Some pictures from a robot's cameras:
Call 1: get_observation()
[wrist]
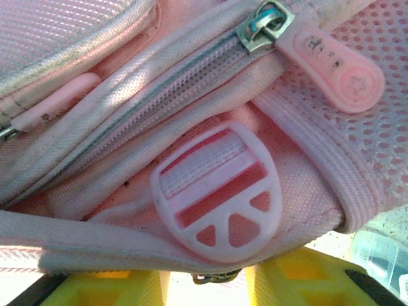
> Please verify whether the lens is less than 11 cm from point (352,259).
No
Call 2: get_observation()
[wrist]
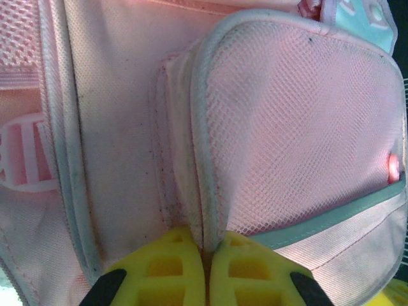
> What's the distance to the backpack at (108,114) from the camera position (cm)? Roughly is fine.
9 cm
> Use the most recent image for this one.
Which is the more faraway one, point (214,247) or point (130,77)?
Point (130,77)
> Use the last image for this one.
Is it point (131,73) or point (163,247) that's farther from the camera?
Point (131,73)
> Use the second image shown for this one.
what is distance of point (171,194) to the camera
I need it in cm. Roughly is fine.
10 cm
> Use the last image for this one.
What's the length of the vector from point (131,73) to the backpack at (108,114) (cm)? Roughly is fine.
2 cm
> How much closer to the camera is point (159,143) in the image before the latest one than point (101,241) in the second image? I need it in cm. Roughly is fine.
2 cm
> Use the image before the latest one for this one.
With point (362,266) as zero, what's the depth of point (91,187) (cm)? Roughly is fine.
-11 cm
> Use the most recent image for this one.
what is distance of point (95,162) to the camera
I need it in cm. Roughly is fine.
9 cm
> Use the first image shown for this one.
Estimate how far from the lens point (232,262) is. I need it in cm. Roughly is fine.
6 cm
